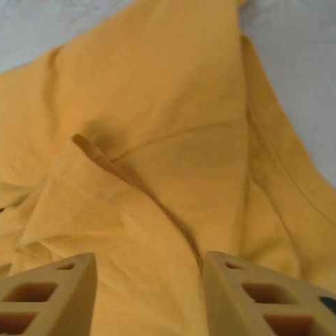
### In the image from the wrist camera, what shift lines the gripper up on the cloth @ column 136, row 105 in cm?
1.1cm left; 2.3cm up

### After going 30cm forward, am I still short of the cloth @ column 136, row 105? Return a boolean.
false

